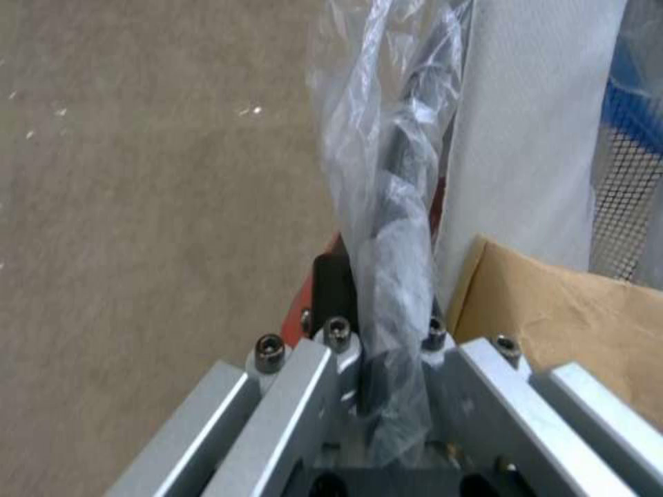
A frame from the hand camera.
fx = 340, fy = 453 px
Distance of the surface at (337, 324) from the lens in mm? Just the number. 100
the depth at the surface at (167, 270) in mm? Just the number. 431
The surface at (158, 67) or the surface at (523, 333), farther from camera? surface at (158, 67)
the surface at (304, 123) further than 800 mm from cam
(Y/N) N
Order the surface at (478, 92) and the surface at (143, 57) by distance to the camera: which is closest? surface at (478, 92)
